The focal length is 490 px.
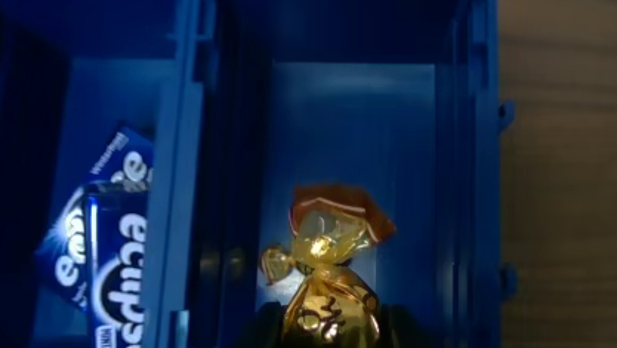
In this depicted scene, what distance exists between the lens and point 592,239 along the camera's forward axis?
212mm

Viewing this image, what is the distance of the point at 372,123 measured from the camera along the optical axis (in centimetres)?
22.7

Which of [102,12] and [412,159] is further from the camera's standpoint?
[412,159]

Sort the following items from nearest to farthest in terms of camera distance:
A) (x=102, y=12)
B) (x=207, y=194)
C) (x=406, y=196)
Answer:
1. (x=207, y=194)
2. (x=102, y=12)
3. (x=406, y=196)

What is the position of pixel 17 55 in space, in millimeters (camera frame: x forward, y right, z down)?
(214, -124, -51)

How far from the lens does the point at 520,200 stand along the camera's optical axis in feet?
0.72

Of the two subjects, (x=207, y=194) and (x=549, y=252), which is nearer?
(x=207, y=194)

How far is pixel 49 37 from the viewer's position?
0.23 m

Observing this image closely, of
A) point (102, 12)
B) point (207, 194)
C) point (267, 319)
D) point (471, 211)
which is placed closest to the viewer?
point (267, 319)

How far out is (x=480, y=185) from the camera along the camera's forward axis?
0.14m

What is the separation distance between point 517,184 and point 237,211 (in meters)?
0.13

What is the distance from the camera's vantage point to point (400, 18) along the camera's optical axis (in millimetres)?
189

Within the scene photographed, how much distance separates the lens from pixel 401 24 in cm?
19.4

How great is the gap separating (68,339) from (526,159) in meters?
0.22

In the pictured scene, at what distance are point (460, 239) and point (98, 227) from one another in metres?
0.14

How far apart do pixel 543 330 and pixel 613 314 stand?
3.2cm

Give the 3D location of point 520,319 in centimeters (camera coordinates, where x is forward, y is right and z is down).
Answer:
(21.0, 9.4, 6.4)

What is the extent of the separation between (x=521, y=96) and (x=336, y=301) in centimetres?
17.8

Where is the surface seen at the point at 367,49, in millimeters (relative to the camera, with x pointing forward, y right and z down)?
(218, 27, -57)

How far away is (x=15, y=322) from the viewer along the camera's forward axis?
21.9 cm

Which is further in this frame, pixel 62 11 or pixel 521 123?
pixel 521 123

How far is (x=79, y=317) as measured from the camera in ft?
0.75

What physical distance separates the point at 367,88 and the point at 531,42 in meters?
0.09
